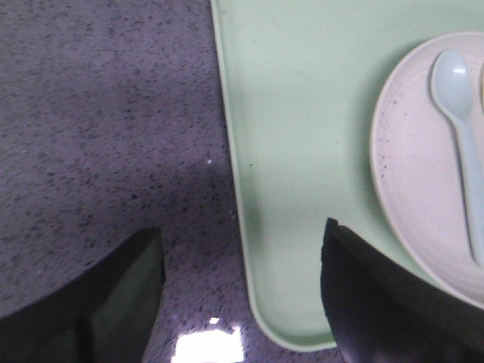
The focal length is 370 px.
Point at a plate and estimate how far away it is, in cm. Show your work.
Position in the image: (414, 156)
Edge pixels: (427, 41), (427, 271)
Size in the image = 271 − 41 = 230 px
Physical size ≈ 16.1 cm
Distance from the camera = focal length × physical size / size in the image = 370 × 16.1 / 230 = 25.9 cm
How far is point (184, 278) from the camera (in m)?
0.23
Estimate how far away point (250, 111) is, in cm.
25.4
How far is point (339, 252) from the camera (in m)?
0.10
